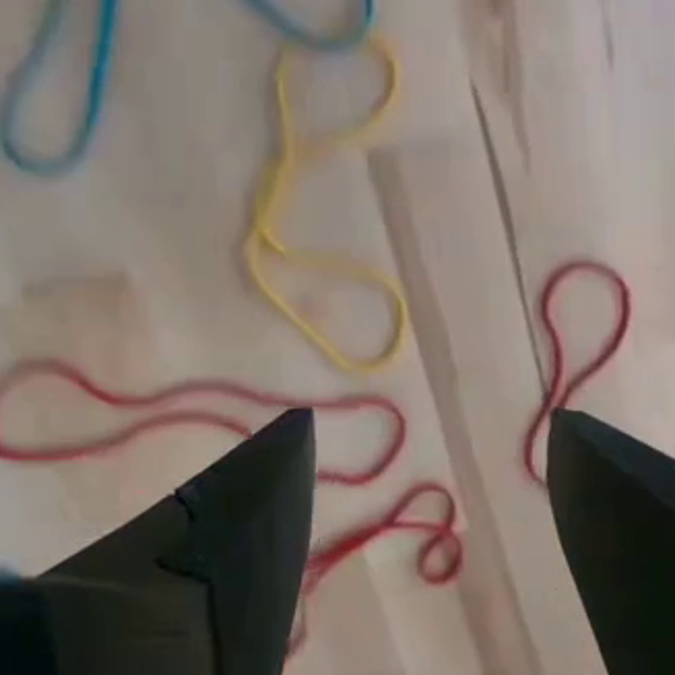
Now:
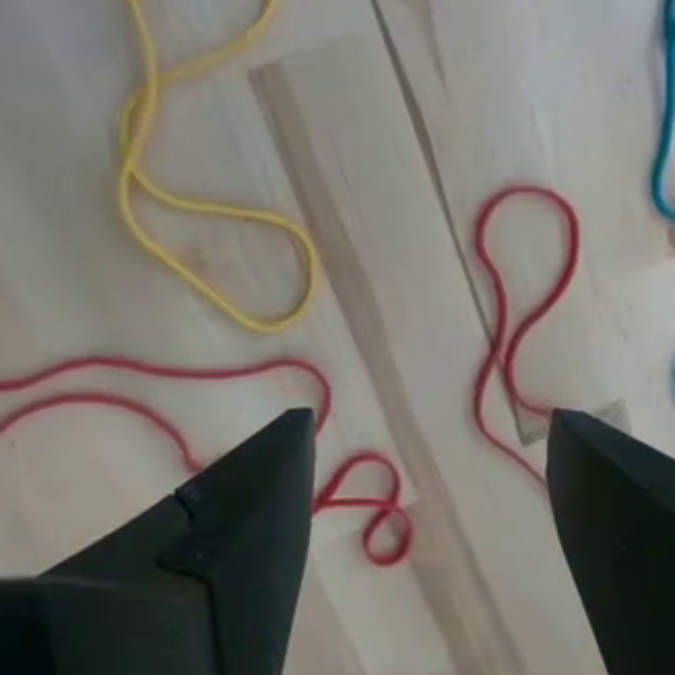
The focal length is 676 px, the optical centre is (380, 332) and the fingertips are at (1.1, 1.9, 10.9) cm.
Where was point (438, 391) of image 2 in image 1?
[496, 434]
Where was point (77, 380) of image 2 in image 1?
[194, 402]
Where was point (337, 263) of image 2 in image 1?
[423, 318]
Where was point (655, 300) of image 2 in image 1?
out of view
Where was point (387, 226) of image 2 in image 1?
[468, 289]
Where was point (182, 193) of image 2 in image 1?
[300, 250]
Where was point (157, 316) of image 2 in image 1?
[267, 353]
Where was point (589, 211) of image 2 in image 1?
[639, 287]
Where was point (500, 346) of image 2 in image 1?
[554, 398]
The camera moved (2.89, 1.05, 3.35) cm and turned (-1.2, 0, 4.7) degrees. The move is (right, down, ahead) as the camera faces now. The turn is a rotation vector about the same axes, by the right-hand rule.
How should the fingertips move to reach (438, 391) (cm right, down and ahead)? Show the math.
Same point in image 1: (496, 434)
Lens distortion: small
Without the rotation = (496, 434) rotated by (1.2, 0, -4.7) degrees = (503, 410)
Shift in x = 503 - 438 = 65 px
Pixels from centre = 503 - 380 = 123 px
Depth = (focal length · move right - pixels from centre · move ahead) / shift = (676 · 2.89 - 123 · 3.35) / 65 = (1953.64 - 412.05) / 65 = 1541.59 / 65 = 23.7 cm
Right of the camera = (x - centre x) · depth / focal length = (438 - 380) · 23.7 / 676 = 2.0 cm
Down from the camera = (y - centre y) · depth / focal length = (391 - 332) · 23.7 / 676 = 2.1 cm
Offset = (right, down, depth) - fingertips = (2.0, 2.1, 23.7) - (1.1, 1.9, 10.9) = (0.9, 0.2, 12.8) cm
If I closed now, would that point be between the fingertips? no
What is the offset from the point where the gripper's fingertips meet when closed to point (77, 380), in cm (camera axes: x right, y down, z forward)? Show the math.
Same point in image 1: (194, 402)
Lens distortion: small
Without the rotation = (194, 402) rotated by (1.2, 0, -4.7) degrees = (200, 403)
Shift in x = 200 - 77 = 123 px
Pixels from centre = 200 - 380 = -180 px
Depth = (focal length · move right - pixels from centre · move ahead) / shift = (676 · 2.89 - (-180) · 3.35) / 123 = (1953.64 - (-603)) / 123 = 2556.64 / 123 = 20.8 cm
Right of the camera = (x - centre x) · depth / focal length = (77 - 380) · 20.8 / 676 = -9.3 cm
Down from the camera = (y - centre y) · depth / focal length = (380 - 332) · 20.8 / 676 = 1.5 cm
Offset = (right, down, depth) - fingertips = (-9.3, 1.5, 20.8) - (1.1, 1.9, 10.9) = (-10.4, -0.4, 9.9) cm
If I closed now, would that point be between the fingertips? no
